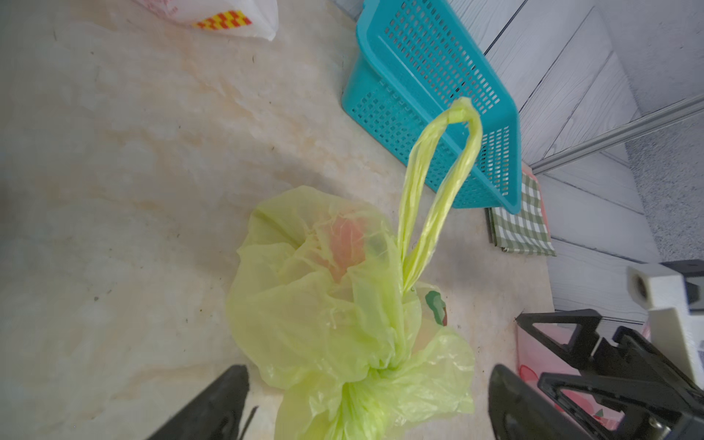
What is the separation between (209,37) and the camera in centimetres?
26.6

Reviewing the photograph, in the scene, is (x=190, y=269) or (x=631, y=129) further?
(x=631, y=129)

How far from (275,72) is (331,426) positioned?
13.54 inches

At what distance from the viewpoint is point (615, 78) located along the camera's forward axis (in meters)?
0.54

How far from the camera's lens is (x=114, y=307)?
181 millimetres

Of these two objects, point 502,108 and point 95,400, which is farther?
point 502,108

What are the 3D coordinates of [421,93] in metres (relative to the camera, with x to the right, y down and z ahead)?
(0.123, -0.253, 0.484)

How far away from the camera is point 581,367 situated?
0.894ft

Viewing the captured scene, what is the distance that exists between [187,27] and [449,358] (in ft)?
1.22

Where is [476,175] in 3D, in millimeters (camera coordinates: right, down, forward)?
(162, -71, 339)

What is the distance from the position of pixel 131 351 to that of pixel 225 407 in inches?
6.53

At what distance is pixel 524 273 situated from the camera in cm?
60.6

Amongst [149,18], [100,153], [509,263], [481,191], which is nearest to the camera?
[100,153]

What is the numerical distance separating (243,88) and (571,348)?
457 mm

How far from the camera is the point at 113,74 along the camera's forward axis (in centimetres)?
21.0

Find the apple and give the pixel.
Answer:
(345, 244)

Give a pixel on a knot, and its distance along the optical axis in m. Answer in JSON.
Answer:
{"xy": [384, 370], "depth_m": 0.137}

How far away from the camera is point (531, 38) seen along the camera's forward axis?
462 mm

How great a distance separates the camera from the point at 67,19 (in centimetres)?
20.0
